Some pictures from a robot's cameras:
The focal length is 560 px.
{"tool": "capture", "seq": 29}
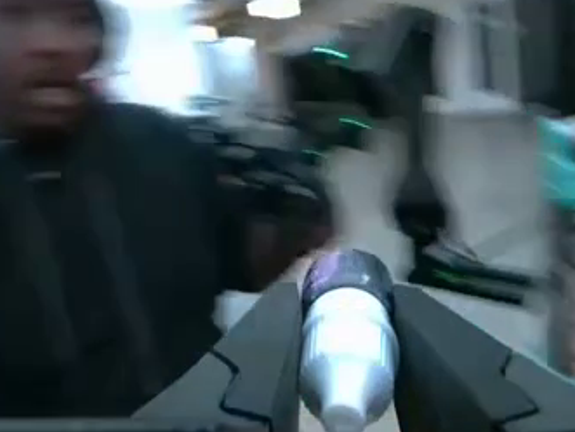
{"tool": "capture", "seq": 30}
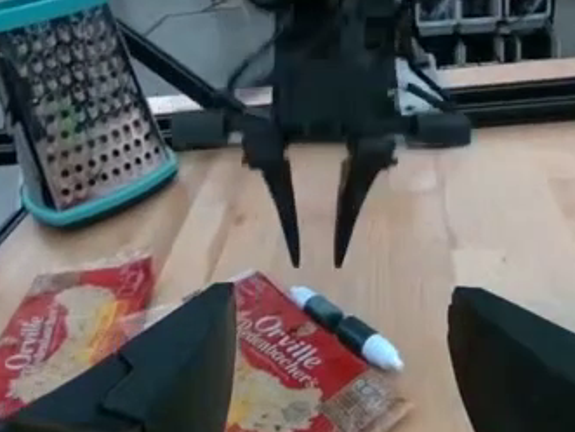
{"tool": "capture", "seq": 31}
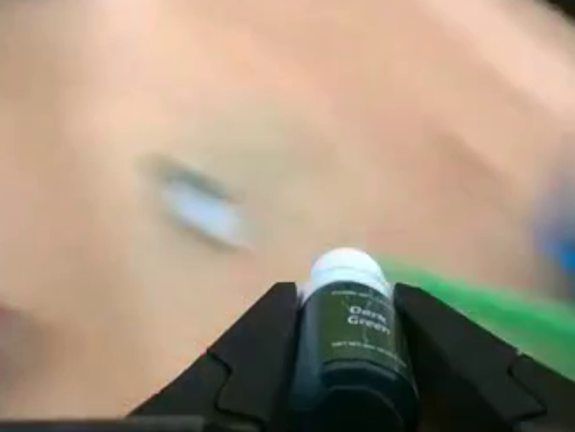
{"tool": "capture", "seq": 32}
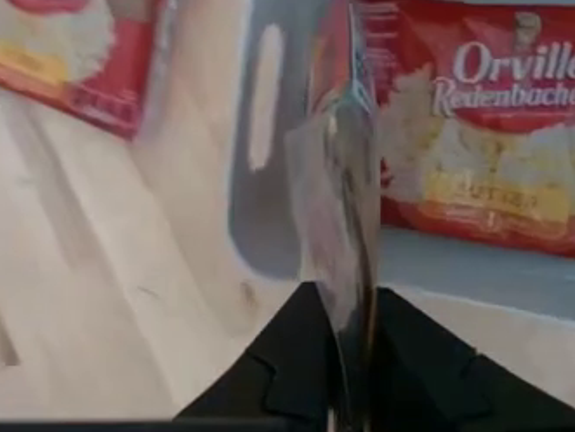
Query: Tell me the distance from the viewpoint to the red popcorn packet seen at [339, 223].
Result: 83 mm
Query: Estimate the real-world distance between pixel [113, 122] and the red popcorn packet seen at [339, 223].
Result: 244 mm
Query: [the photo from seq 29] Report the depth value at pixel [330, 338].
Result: 86 mm
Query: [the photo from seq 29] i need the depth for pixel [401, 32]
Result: 756 mm
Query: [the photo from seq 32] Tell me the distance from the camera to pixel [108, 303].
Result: 337 mm
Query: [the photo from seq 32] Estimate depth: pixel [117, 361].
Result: 338 mm
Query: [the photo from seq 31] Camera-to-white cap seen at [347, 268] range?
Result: 104 mm
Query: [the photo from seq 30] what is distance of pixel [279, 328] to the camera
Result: 370 mm
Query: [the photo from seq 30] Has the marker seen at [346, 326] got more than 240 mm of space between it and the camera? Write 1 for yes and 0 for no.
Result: 1
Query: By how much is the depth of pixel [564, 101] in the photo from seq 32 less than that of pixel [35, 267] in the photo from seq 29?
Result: 329 mm
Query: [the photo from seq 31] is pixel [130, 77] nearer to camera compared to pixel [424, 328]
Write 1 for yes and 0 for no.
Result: 0
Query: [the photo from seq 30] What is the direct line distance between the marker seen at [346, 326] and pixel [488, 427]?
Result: 277 mm
